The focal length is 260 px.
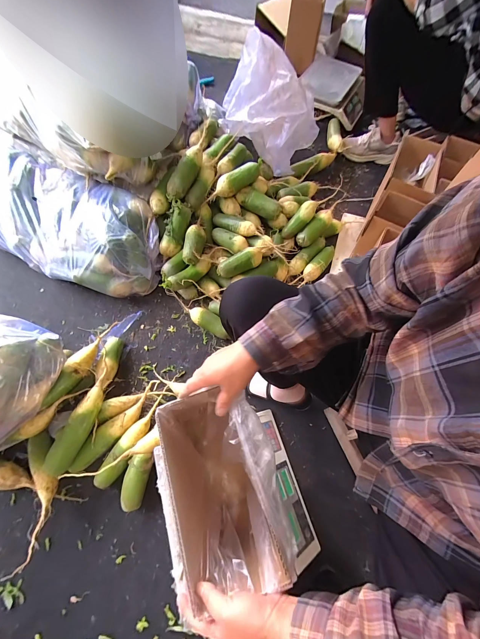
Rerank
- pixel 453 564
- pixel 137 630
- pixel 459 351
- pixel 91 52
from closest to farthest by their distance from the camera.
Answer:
pixel 459 351 < pixel 453 564 < pixel 137 630 < pixel 91 52

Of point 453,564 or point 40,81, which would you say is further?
point 40,81

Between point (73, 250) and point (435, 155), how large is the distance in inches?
47.67

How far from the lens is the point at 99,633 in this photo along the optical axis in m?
0.541

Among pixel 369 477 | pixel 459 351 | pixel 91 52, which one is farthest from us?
pixel 91 52

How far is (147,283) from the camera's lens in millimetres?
852

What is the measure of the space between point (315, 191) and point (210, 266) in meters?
0.549

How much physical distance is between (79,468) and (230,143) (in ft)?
3.412

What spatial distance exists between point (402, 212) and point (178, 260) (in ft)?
2.324

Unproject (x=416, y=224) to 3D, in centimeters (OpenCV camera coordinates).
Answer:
(18.0, -9.5, 25.3)

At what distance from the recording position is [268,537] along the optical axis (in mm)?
328

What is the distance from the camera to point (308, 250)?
88.9 centimetres

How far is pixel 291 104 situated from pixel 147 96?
438 millimetres

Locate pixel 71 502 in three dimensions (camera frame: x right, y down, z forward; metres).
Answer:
(-0.412, 0.460, 0.646)

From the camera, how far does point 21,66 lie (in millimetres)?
729

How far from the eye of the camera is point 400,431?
269 mm

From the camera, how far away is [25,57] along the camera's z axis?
2.347 feet

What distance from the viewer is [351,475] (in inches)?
24.75

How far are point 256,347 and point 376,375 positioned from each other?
7.48 inches

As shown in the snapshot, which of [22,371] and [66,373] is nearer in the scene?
[22,371]

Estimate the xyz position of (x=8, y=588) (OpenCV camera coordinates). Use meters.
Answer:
(-0.515, 0.611, 0.584)

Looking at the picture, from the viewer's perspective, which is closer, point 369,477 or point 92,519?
point 369,477

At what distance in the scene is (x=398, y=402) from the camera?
0.289 meters
